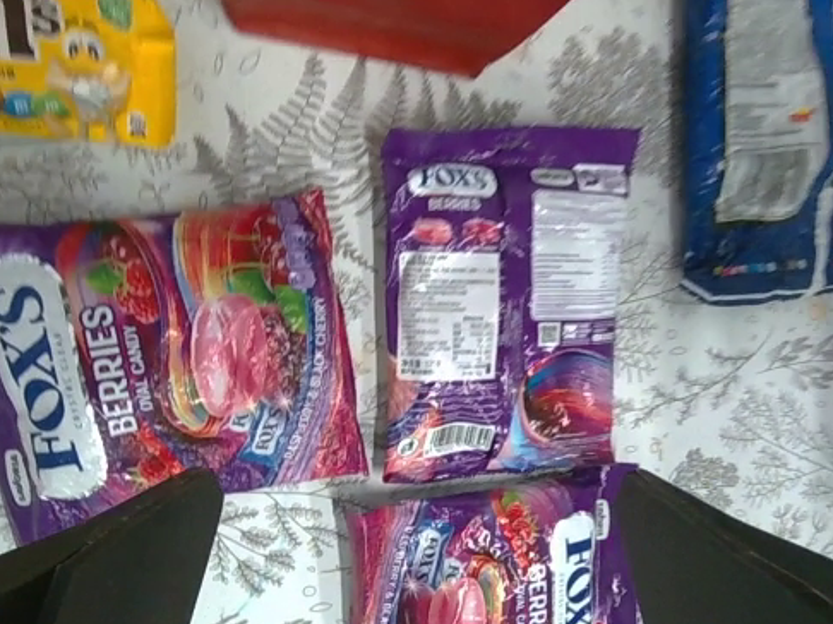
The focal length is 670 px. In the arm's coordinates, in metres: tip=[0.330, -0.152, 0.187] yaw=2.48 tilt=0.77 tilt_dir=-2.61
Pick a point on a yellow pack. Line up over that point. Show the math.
Yellow pack: pixel (28, 55)
Spot straight below the gripper: (303, 384)
Gap right in the picture ~ -0.098 m
Gap up in the picture ~ 0.127 m
Picture right, in the arm's axes = (cos(yaw), sin(yaw)) = (cos(2.48), sin(2.48)) = (-0.789, 0.614)
Picture up, in the arm's axes = (-sin(yaw), cos(yaw)) = (-0.614, -0.789)
Move = gap right * picture right + gap up * picture up = -0.098 * (-0.789, 0.614) + 0.127 * (-0.614, -0.789) = (-0.001, -0.160) m
Goal = tip + move = (0.330, -0.152) + (-0.001, -0.160) = (0.329, -0.312) m
Distance to move = sqrt((-0.001)**2 + (-0.160)**2) = 0.160 m
Lined up to begin with (within 0.02 m)? 0.160 >= 0.02, so no
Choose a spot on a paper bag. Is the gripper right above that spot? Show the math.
Paper bag: pixel (395, 16)
Spot straight below the gripper: (303, 384)
Gap right in the picture ~ 0.035 m
Gap up in the picture ~ 0.146 m
Picture right, in the arm's axes = (cos(yaw), sin(yaw)) = (cos(2.48), sin(2.48)) = (-0.789, 0.614)
Picture up, in the arm's axes = (-sin(yaw), cos(yaw)) = (-0.614, -0.789)
Move = gap right * picture right + gap up * picture up = 0.035 * (-0.789, 0.614) + 0.146 * (-0.614, -0.789) = (-0.117, -0.094) m
Goal = tip + move = (0.330, -0.152) + (-0.117, -0.094) = (0.213, -0.246) m
Distance to move = sqrt((-0.117)**2 + (-0.094)**2) = 0.150 m
Lined up (within 0.02 m)? 0.150 >= 0.02, so no
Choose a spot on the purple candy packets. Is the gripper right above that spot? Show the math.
Purple candy packets: pixel (501, 319)
Spot straight below the gripper: (303, 384)
Gap right in the picture ~ 0.095 m
Gap up in the picture ~ 0.027 m
Picture right, in the arm's axes = (cos(yaw), sin(yaw)) = (cos(2.48), sin(2.48)) = (-0.789, 0.614)
Picture up, in the arm's axes = (-sin(yaw), cos(yaw)) = (-0.614, -0.789)
Move = gap right * picture right + gap up * picture up = 0.095 * (-0.789, 0.614) + 0.027 * (-0.614, -0.789) = (-0.092, 0.037) m
Goal = tip + move = (0.330, -0.152) + (-0.092, 0.037) = (0.238, -0.115) m
Distance to move = sqrt((-0.092)**2 + 0.037**2) = 0.099 m
Lined up (within 0.02 m)? 0.099 >= 0.02, so no
